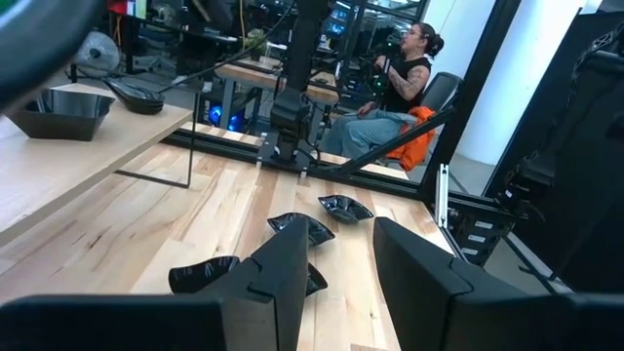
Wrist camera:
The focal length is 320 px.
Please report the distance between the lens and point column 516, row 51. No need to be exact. 3.3 metres
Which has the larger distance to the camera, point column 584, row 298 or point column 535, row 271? point column 535, row 271
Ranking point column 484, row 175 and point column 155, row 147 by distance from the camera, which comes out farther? point column 484, row 175
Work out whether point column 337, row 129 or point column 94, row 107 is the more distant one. point column 337, row 129
